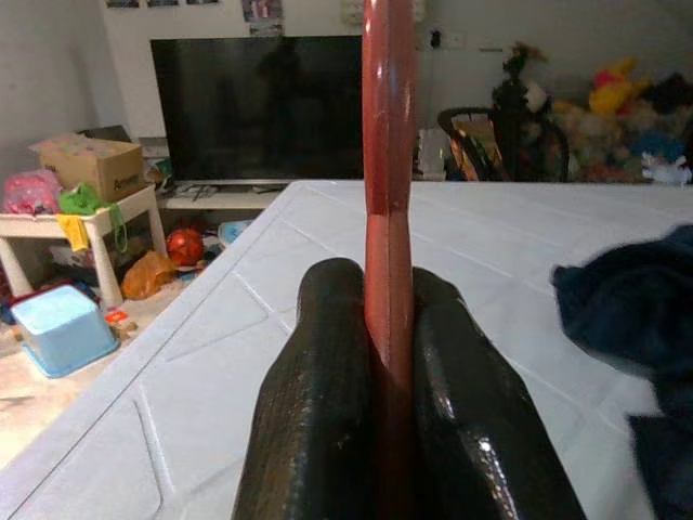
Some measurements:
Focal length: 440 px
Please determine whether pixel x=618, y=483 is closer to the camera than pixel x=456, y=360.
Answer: no
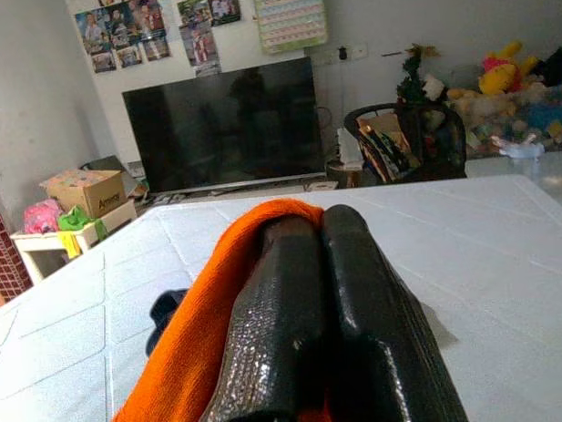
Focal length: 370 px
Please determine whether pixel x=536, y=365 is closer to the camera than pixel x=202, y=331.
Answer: no
